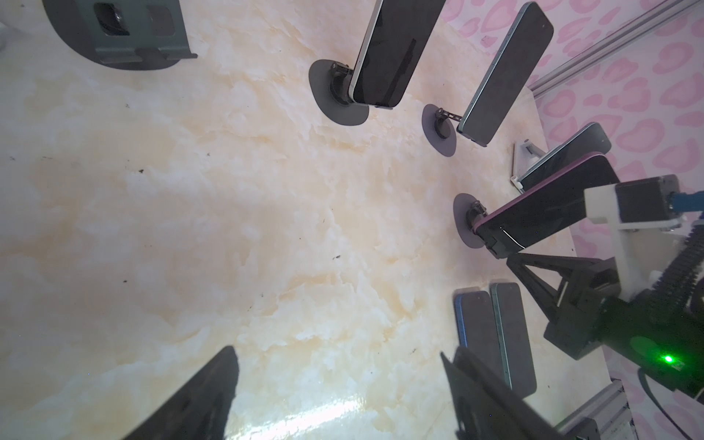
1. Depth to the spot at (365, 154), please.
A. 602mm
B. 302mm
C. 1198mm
B. 302mm
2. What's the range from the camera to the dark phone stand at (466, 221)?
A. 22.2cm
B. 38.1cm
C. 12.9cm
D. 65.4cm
B. 38.1cm
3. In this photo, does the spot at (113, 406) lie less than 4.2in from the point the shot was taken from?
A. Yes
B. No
B. No
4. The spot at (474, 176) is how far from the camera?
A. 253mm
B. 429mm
B. 429mm
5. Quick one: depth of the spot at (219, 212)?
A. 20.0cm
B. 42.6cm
A. 20.0cm
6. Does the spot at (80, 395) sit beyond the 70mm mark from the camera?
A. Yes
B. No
A. Yes
